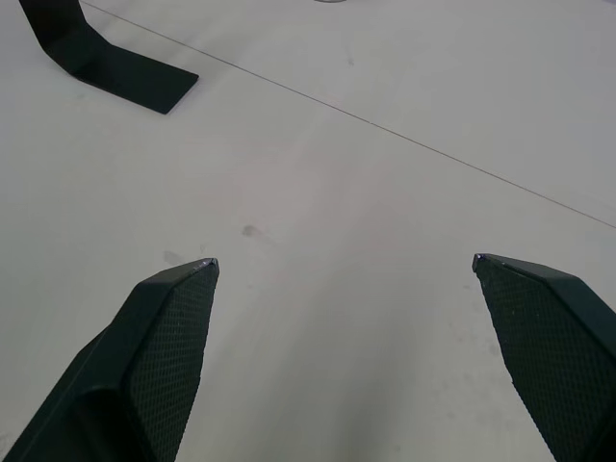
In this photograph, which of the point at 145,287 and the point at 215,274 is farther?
the point at 215,274

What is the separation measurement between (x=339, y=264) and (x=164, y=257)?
4.43 inches

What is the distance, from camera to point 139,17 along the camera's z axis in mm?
382

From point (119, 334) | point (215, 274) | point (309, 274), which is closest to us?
point (119, 334)

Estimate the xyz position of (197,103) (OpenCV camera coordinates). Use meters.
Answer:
(-0.094, -0.111, 0.324)

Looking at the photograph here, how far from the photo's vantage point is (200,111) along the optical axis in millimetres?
319

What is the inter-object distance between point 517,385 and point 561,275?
27 millimetres

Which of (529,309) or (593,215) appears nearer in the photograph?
(529,309)

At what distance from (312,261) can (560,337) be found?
18.5cm

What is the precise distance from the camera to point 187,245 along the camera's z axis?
0.25 meters

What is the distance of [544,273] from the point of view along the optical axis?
0.254 ft

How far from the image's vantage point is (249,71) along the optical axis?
353mm

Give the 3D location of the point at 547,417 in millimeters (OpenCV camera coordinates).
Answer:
(47, 36, 72)

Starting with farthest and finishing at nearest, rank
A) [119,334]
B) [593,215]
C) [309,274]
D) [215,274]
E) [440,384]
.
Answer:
[593,215] > [309,274] > [440,384] > [215,274] > [119,334]

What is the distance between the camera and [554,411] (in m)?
0.07

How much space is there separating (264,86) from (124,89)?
4.75 inches

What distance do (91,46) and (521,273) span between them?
395 mm

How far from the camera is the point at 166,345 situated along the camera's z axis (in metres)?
0.07

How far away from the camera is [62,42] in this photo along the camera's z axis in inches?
12.78

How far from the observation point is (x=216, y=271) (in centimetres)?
10.4

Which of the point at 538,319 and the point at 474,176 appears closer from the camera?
the point at 538,319

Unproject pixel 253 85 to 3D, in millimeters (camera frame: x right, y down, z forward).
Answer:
(-48, -134, 343)
